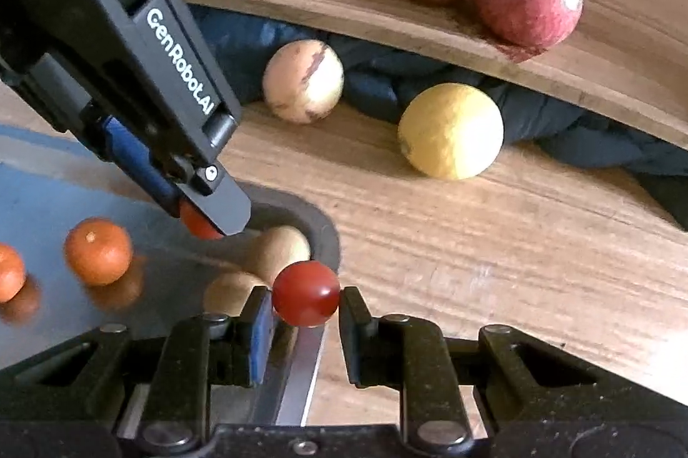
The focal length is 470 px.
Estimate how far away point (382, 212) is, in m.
0.26
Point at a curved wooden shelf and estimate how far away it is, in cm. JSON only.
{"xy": [644, 50], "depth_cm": 28.8}
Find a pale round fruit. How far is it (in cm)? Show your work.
Location: (304, 82)
Opposite edges: (302, 40), (302, 124)
Span in pixels = 124 − 40 = 84 px
Actual span ≈ 5.2 cm
Distance = focal length × actual span ÷ span in pixels = 470 × 5.2 ÷ 84 = 29.1 cm
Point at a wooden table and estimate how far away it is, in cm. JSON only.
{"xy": [519, 256], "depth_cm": 24.1}
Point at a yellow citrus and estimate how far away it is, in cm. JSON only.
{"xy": [450, 131], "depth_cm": 24.2}
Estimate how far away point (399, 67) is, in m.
0.29
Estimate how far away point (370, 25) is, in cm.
26.9
